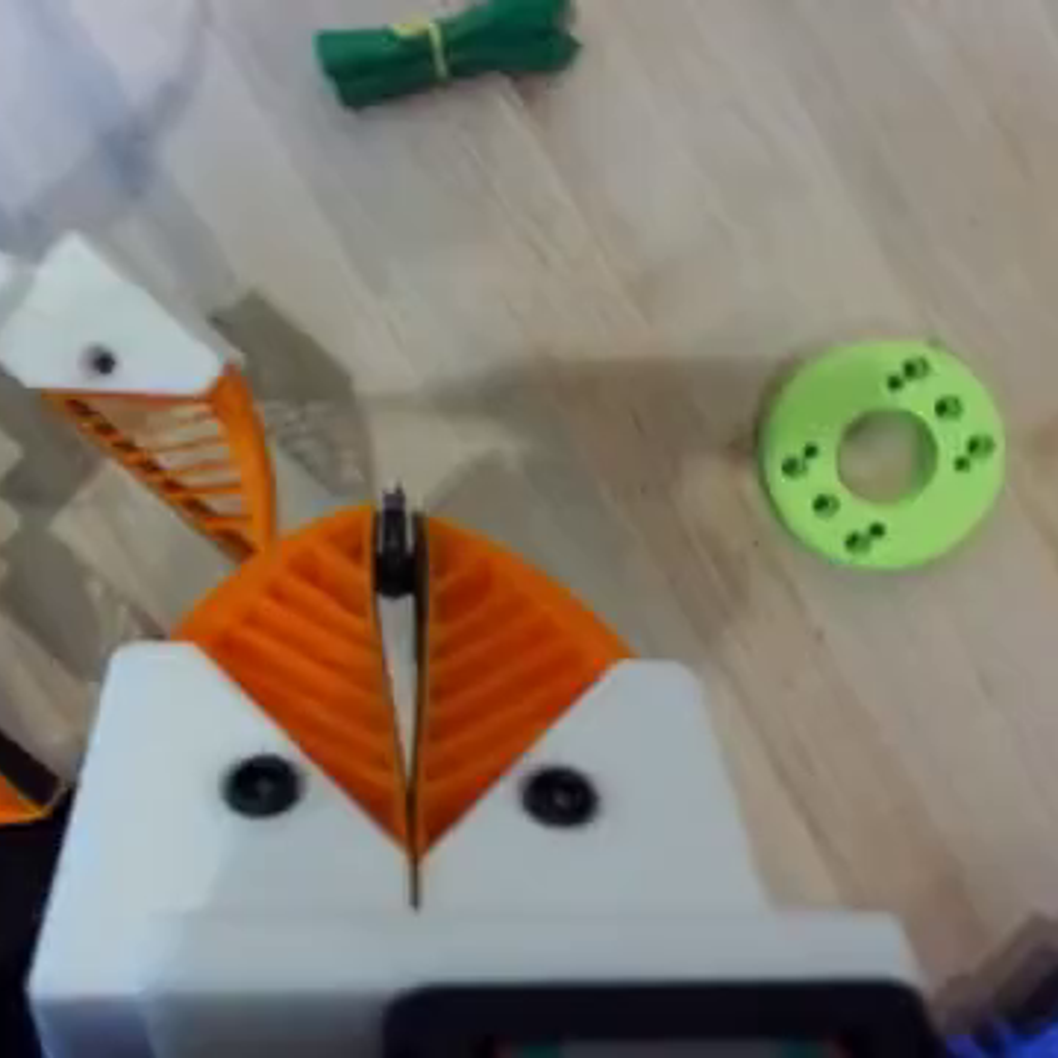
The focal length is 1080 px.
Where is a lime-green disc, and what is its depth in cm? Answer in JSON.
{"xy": [862, 380], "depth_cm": 40.9}
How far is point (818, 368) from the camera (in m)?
0.41
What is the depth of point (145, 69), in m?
0.44
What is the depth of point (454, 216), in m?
0.43
